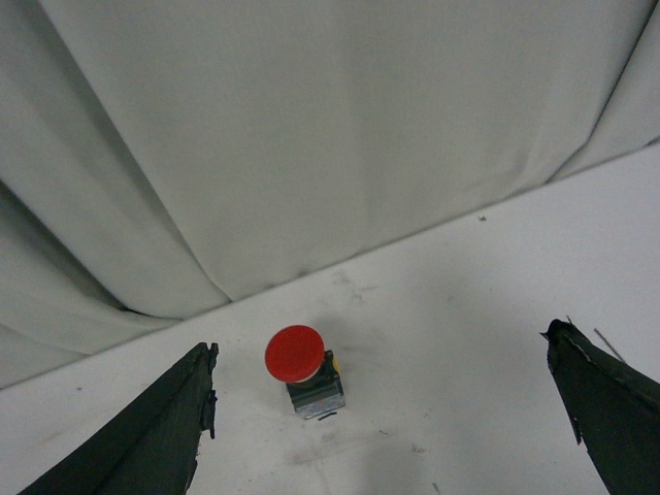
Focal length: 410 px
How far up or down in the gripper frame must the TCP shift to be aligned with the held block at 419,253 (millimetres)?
not in frame
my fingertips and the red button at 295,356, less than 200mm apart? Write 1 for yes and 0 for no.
1
